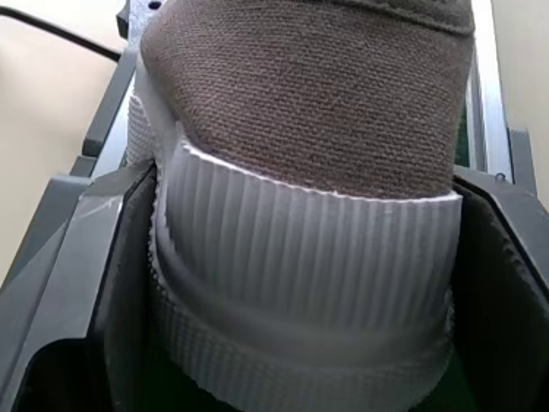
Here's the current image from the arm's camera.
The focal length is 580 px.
Question: Work out how far the grey-taupe shoe located at (318, 19) is from the camera's viewpoint.
Answer: 7.6 centimeters

Question: Measure the grey-taupe shoe located at (318, 19) to the point at (334, 100), straight line.
Answer: 1.1 centimeters

Question: What depth would a depth sensor at the camera report for the point at (283, 122)?
Answer: 7.4 centimeters

Question: What distance separates the point at (299, 113) from the camera?
Answer: 7.4 centimeters

Question: Estimate how far from the lens the point at (19, 291) is.
Answer: 6.4 centimeters

Question: The point at (334, 100) — depth?
Answer: 7.5 centimeters

Question: In this picture, how far from the camera is the point at (486, 229)?
Answer: 7.9 centimeters

Question: Checking: how far is the point at (19, 291) from the point at (486, 229)?
Answer: 5.9 centimeters

